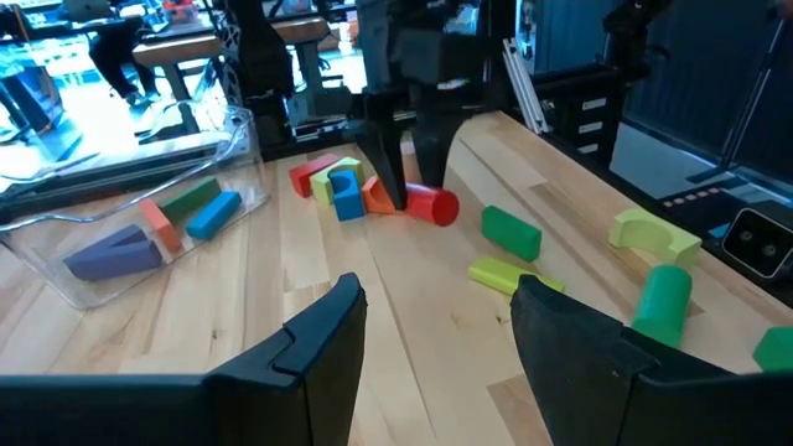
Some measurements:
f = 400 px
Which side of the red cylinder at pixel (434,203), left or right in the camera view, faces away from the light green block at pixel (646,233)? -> left
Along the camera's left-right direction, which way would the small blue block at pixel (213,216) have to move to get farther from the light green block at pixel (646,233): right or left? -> left
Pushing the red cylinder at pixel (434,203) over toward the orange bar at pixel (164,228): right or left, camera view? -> left
